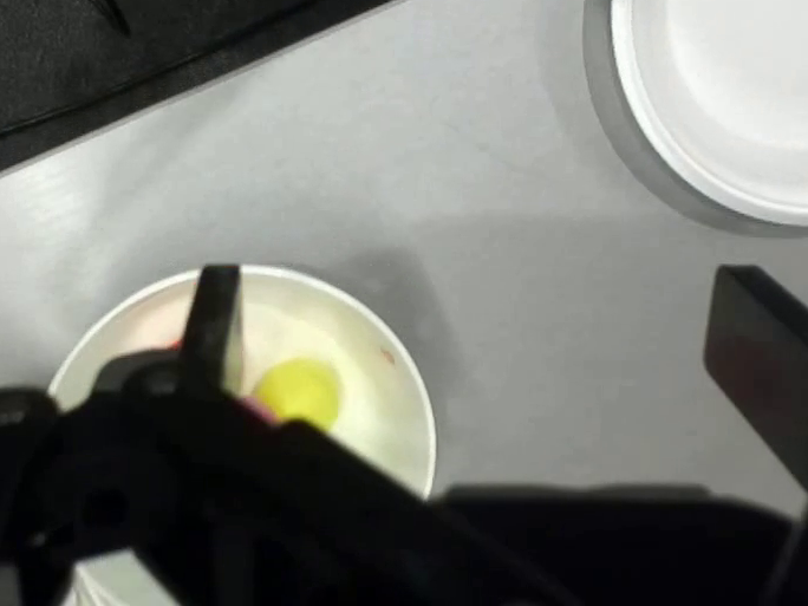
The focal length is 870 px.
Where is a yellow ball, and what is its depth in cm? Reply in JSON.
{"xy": [297, 389], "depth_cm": 43.2}
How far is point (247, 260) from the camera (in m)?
0.45
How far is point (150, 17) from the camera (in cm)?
120.3
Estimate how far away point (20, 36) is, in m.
1.20
